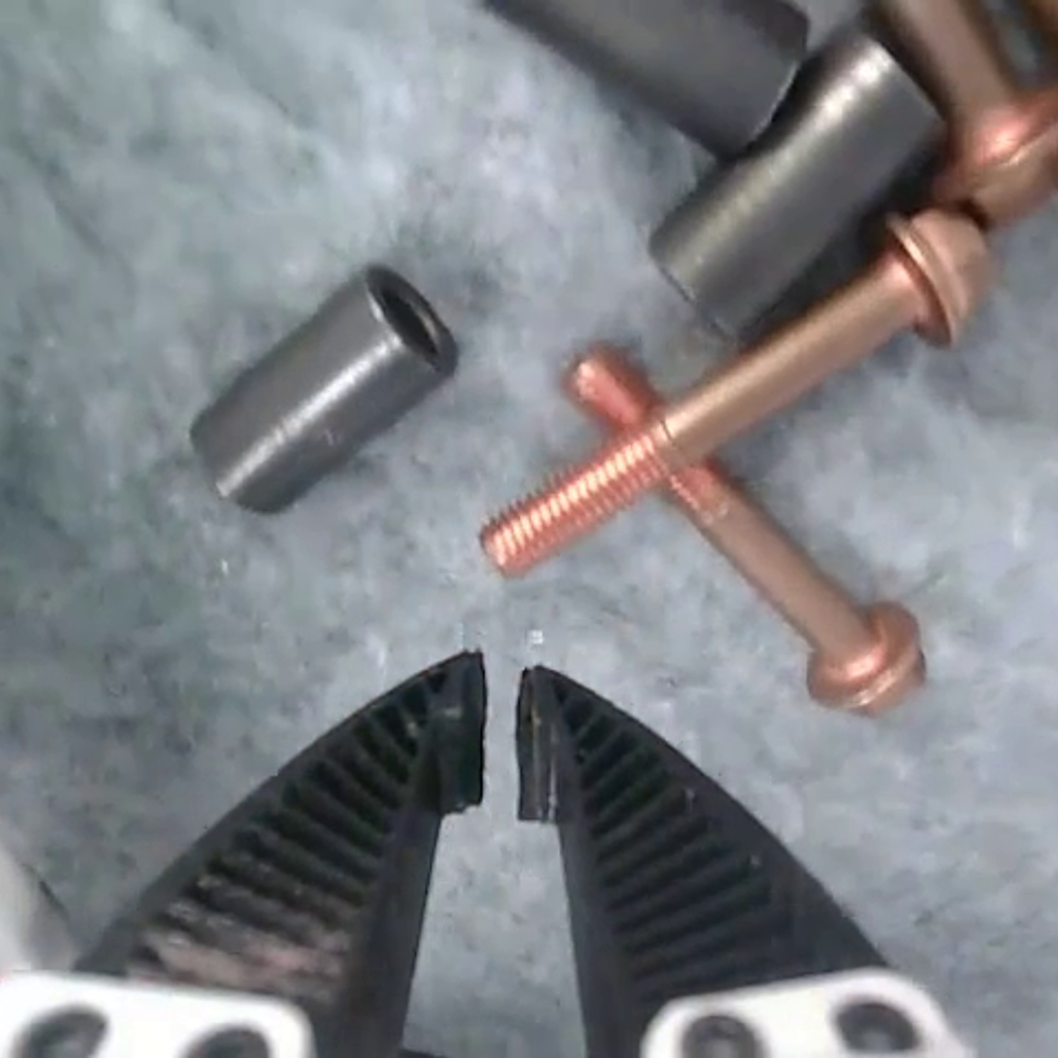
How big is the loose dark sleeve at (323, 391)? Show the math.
True size ≈ 3.8 cm
Edge pixels: (216, 481), (427, 305)
Size in the image = √((427 − 216)² + (481 − 305)²) = 275 px
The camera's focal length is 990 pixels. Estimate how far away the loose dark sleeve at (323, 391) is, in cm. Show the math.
Depth = focal length × true size / size in the image = 990 × 3.8 / 275 = 13.7 cm
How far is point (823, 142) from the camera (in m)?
0.12
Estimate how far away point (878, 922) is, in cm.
20.3
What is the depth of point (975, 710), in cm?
17.5
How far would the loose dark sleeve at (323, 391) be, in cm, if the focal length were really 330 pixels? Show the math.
Depth = focal length × true size / size in the image = 330 × 3.8 / 275 = 4.6 cm
